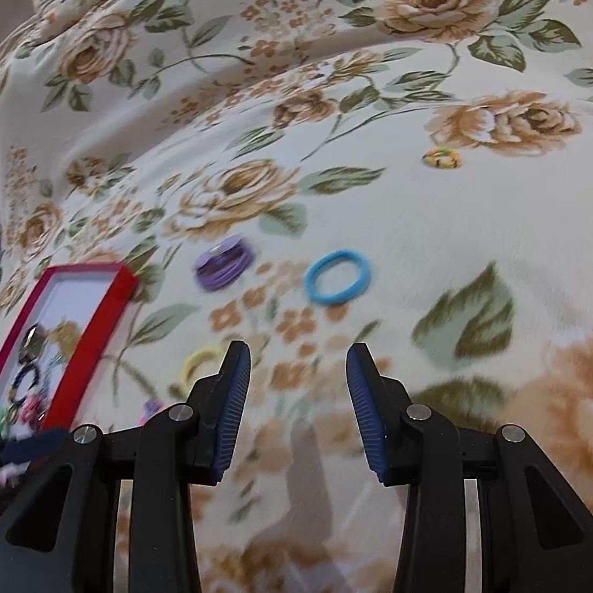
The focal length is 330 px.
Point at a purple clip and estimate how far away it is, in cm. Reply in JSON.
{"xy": [223, 264], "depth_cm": 24.9}
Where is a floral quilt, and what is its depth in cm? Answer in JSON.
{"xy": [451, 90], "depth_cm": 29.2}
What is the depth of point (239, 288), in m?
0.236
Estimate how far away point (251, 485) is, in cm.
13.7
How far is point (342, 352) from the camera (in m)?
0.170
